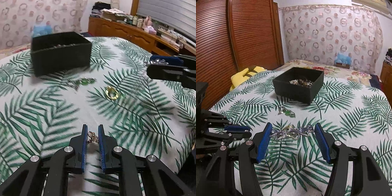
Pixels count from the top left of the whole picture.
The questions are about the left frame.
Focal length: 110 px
Question: Depth-wise, which is further back, point (142, 53) or the leaf-print tablecloth @ (39, 108)? Reply in plain English.
Answer: Point (142, 53), I'd say.

Question: How far from the camera would you say the small earring @ (92, 137) is? Answer in centimeters. Reply in plain English.
Answer: Maybe 12.3 cm.

Question: Which is closer: point (79, 186), point (46, 132)? Reply in plain English.
Answer: It looks like point (79, 186) is nearer.

